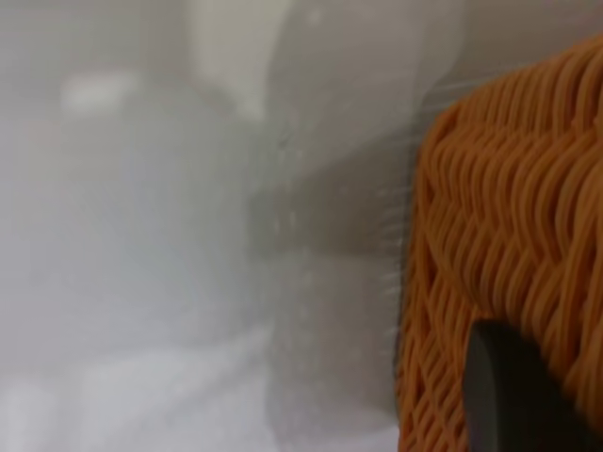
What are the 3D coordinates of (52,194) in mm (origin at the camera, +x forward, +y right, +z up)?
(145, -64, 10)

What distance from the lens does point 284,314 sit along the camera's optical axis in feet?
0.618

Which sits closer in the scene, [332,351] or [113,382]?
[113,382]

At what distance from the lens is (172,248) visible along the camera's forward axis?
16.4 centimetres

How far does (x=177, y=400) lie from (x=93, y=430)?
25mm

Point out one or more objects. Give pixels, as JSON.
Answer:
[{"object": "woven wall", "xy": [508, 265]}]

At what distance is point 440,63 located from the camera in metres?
0.178

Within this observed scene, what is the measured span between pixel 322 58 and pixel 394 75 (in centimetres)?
2.5

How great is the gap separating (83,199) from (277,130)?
5.5 cm

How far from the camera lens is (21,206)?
0.143 m

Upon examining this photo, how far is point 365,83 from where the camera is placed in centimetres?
17.1

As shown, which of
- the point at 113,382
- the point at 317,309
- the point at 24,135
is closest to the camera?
the point at 24,135

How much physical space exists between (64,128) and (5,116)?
0.042 feet

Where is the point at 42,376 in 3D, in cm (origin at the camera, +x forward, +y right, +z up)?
(16.1, -7.3, -4.0)

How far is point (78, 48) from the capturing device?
0.137 meters

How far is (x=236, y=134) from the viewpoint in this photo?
0.525 feet

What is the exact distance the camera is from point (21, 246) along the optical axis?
14.7 cm

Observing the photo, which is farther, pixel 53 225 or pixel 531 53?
pixel 531 53
